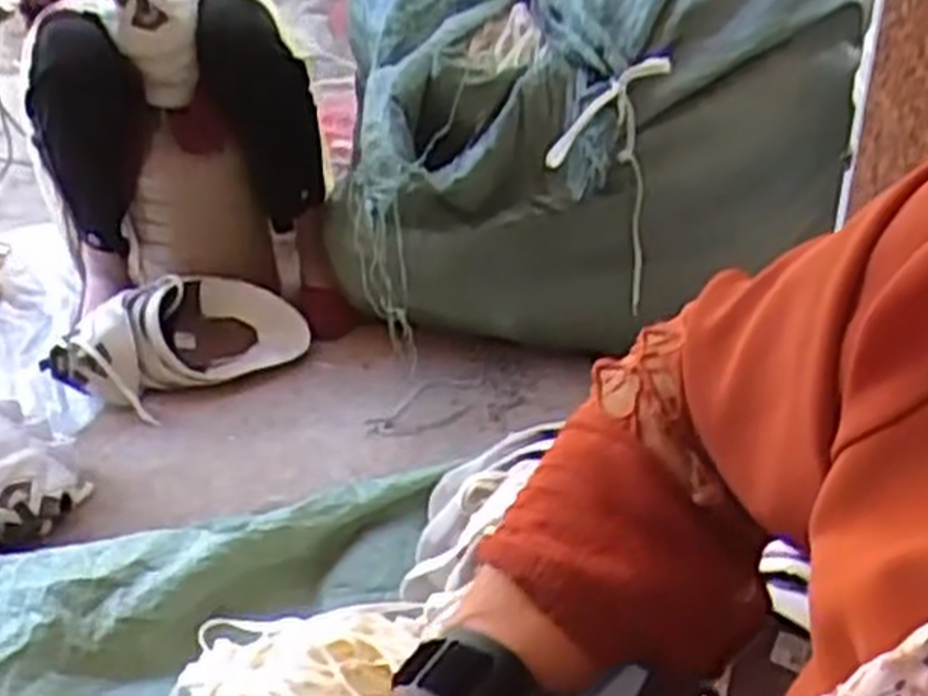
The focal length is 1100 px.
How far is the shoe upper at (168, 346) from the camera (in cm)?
163.1
